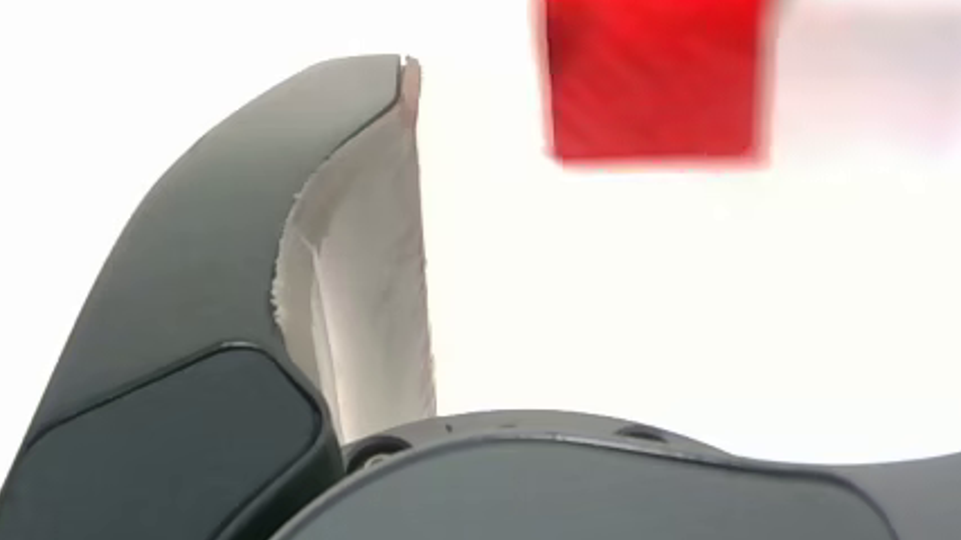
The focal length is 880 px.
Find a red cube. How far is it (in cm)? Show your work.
Pixel: (658, 34)
Edge pixels: (543, 31), (761, 31)
Apparent size = 761 − 543 = 218 px
Real size ≈ 3.9 cm
Distance = focal length × real size / apparent size = 880 × 3.9 / 218 = 15.7 cm
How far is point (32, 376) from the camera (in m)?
0.307
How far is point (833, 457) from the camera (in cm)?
25.2
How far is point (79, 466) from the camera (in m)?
0.066
